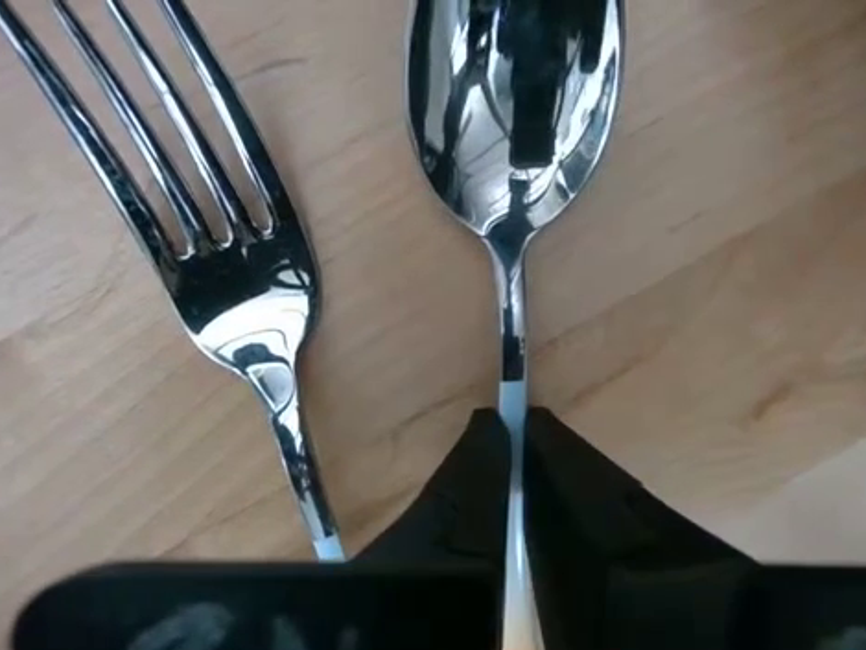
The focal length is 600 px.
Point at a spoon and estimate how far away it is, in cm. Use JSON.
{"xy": [514, 61], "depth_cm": 9.3}
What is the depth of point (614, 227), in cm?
10.2
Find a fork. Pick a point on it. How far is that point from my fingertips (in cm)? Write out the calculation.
Where the fingertips would meet: pixel (516, 435), depth: about 10.9 cm
Fork: pixel (240, 278), depth: about 9.9 cm
Forward = object depth - fingertip depth = 9.9 - 10.9 = -1.0 cm
Right of the fingertips: about -4.7 cm
Down from the fingertips: about -2.8 cm
Straight-line distance = sqrt(forward^2 + right^2 + down^2) = sqrt((-1.0)^2 + (-4.7)^2 + (-2.8)^2) = 5.6 cm
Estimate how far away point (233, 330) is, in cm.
10.0
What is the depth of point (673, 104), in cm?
9.9
